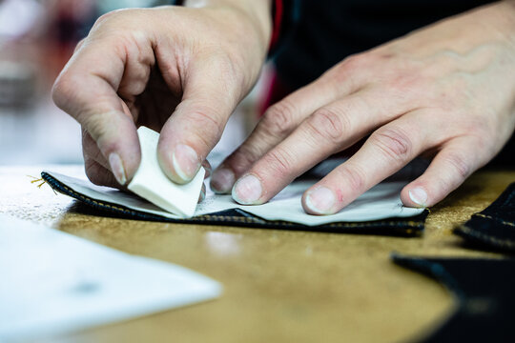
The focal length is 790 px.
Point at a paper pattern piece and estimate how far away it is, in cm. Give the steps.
Pixel: (268, 211)
Edges: (45, 171), (422, 211)
Apparent size = sqrt((422 - 45)**2 + (211 - 171)**2) = 379 px
Actual size ~ 18.4 cm
Depth = focal length * actual size / apparent size = 790 * 18.4 / 379 = 38.4 cm
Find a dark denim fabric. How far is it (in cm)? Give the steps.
Pixel: (247, 218)
Edges: (41, 175), (422, 230)
Apparent size = sqrt((422 - 41)**2 + (230 - 175)**2) = 385 px
Actual size ~ 16.2 cm
Depth = focal length * actual size / apparent size = 790 * 16.2 / 385 = 33.2 cm
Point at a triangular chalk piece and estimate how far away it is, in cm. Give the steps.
Pixel: (161, 182)
Edges: (137, 130), (191, 216)
Apparent size = sqrt((191 - 137)**2 + (216 - 130)**2) = 102 px
Actual size ~ 4.5 cm
Depth = focal length * actual size / apparent size = 790 * 4.5 / 102 = 34.9 cm
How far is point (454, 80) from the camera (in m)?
0.452
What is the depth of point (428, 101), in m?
0.438
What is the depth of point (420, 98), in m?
0.439
